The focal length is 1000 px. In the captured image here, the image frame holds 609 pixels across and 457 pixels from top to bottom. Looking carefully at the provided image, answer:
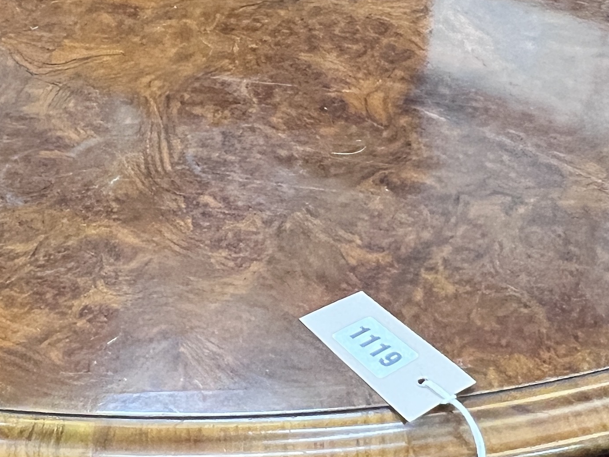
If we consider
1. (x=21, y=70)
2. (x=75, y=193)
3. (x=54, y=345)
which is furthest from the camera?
(x=21, y=70)

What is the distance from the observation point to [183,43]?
29.9 inches

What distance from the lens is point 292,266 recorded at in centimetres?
56

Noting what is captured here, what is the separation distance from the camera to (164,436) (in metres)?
0.47

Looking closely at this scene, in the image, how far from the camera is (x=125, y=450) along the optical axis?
0.46 meters

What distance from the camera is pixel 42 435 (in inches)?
18.2

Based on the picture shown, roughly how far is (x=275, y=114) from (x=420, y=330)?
0.22 meters

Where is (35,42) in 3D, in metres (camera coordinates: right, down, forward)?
(-0.21, -0.14, 0.74)

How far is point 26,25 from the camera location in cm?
76

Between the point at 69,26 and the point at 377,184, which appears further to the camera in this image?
the point at 69,26

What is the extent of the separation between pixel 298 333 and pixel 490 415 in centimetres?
10

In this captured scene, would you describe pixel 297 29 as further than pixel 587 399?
Yes

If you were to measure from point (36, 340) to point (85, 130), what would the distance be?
0.62ft

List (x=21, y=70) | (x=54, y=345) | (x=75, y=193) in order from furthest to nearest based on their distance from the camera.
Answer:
(x=21, y=70), (x=75, y=193), (x=54, y=345)

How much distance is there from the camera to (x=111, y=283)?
54 cm

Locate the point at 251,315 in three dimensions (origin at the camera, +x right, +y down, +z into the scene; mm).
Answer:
(-28, 44, 527)

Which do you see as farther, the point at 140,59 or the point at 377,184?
the point at 140,59

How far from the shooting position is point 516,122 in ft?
2.24

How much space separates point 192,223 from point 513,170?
0.20 meters

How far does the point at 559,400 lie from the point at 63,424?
9.2 inches

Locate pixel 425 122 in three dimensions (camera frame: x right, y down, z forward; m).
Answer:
(0.08, -0.07, 0.68)

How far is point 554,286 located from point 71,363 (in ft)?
0.85

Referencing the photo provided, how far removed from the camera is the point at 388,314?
20.8 inches
